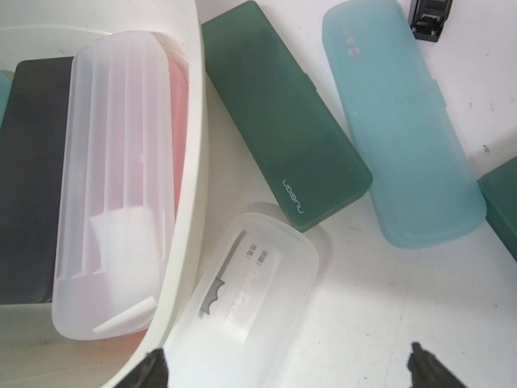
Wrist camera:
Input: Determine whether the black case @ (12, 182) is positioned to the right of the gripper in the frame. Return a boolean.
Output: False
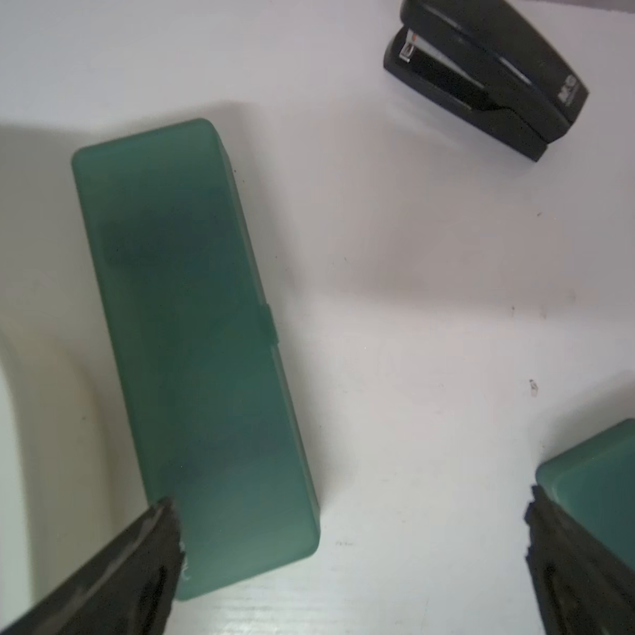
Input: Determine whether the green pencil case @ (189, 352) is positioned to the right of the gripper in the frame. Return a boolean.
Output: False
